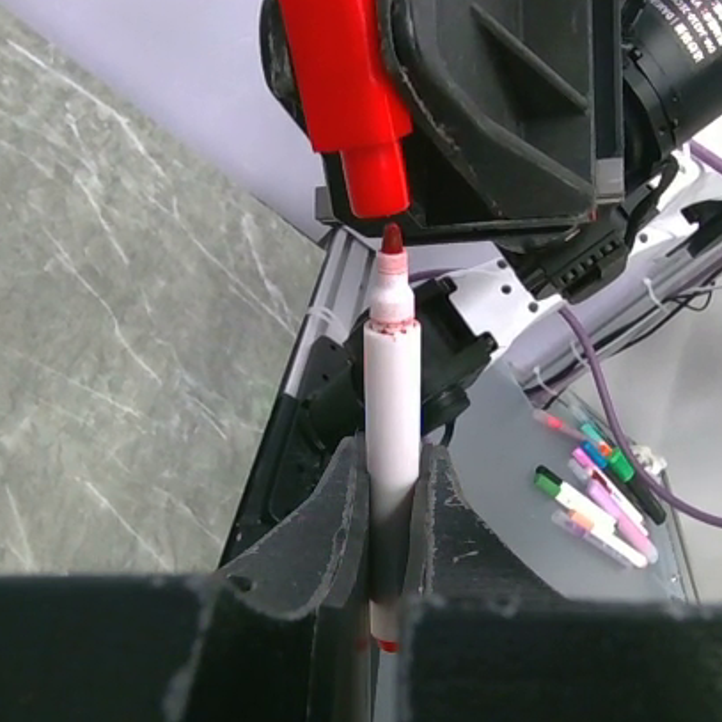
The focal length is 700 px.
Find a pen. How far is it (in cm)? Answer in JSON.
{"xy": [392, 407], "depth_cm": 11.1}
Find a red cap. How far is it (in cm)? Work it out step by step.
Location: (350, 78)
Endpoints: (300, 100), (390, 81)
Span in pixels = √((390 - 300)² + (100 - 81)²) = 92 px
Physical span ≈ 1.2 cm
Distance = focal length × physical span / span in pixels = 700 × 1.2 / 92 = 9.1 cm
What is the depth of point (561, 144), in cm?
15.1
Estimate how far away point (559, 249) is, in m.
0.306
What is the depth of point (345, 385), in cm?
49.0
